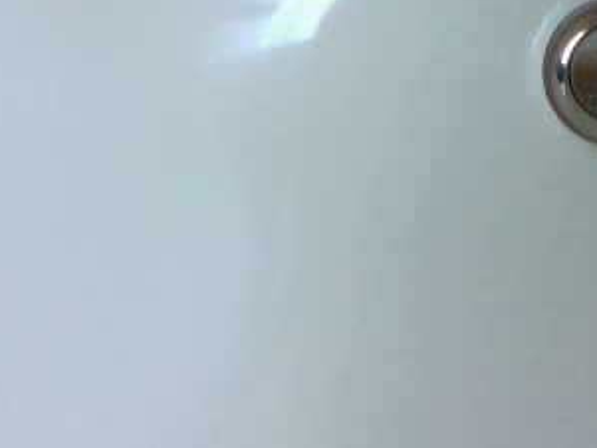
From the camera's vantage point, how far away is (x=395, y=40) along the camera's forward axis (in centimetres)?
37.5

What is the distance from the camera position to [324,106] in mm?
379

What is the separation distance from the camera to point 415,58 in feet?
1.233

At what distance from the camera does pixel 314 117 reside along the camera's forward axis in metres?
0.379

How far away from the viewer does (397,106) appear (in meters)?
0.378

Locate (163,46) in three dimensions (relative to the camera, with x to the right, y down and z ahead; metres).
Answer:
(-0.041, -0.055, 0.374)

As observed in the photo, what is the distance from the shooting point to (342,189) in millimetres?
380

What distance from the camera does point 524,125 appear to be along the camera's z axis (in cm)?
37.3

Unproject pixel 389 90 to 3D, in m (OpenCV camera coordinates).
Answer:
(0.029, -0.042, 0.378)

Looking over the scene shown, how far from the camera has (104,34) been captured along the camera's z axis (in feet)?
1.215

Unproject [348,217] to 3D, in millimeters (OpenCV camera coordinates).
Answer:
(16, -2, 380)

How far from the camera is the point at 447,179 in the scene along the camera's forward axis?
0.376 metres
